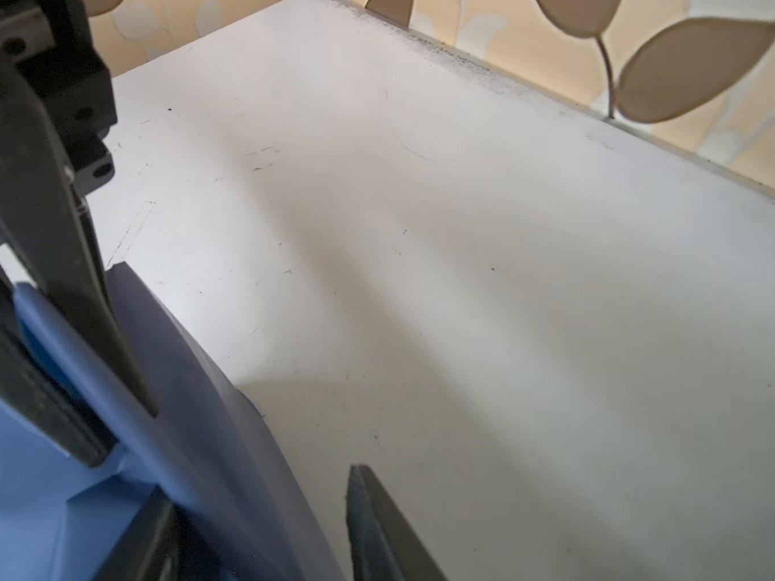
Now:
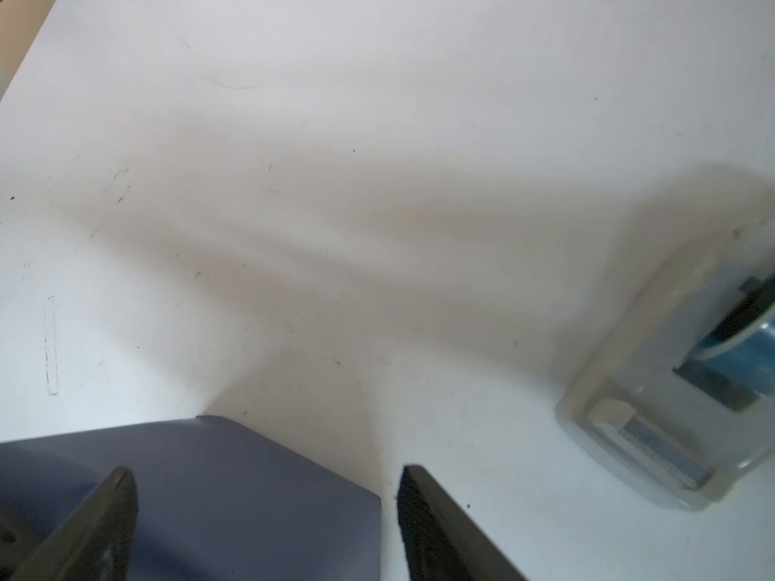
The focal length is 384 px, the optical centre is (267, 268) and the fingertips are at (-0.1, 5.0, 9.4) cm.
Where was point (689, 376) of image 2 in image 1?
out of view
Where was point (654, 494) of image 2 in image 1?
out of view
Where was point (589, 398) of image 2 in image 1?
out of view
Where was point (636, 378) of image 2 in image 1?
out of view
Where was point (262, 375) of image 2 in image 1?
[297, 396]
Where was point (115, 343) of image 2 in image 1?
[183, 276]
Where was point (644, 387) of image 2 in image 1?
out of view
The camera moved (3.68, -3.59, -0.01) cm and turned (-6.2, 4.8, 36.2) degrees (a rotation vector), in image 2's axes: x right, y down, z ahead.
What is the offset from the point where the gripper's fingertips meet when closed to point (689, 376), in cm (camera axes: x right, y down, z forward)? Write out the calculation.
In image 1: out of view, so can't triangulate
Estimated depth ≈ 15.1 cm
Right of the camera ≈ 16.7 cm
Down from the camera ≈ 4.0 cm
Offset = (right, down, depth) − fingertips = (16.7, 4.0, 15.1) − (-0.1, 5.0, 9.4) = (16.8, -1.0, 5.7) cm
Between the fingers? no
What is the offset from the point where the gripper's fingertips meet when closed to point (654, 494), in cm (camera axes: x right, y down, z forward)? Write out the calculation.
In image 1: out of view, so can't triangulate
Estimated depth ≈ 15.9 cm
Right of the camera ≈ 16.1 cm
Down from the camera ≈ 8.9 cm
Offset = (right, down, depth) − fingertips = (16.1, 8.9, 15.9) − (-0.1, 5.0, 9.4) = (16.2, 3.9, 6.5) cm
Between the fingers? no
